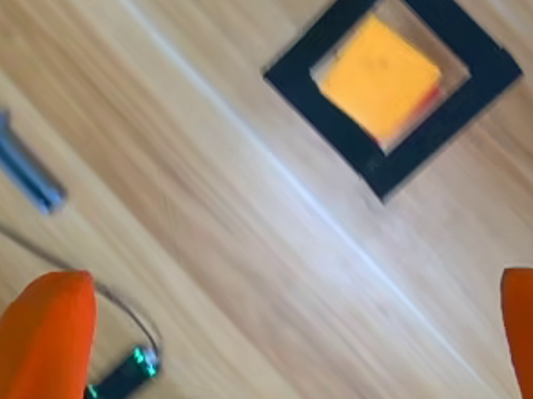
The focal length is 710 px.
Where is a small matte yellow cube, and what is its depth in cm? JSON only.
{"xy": [377, 80], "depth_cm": 31.6}
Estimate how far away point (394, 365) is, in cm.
42.2
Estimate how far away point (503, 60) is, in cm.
37.5
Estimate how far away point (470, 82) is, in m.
0.381
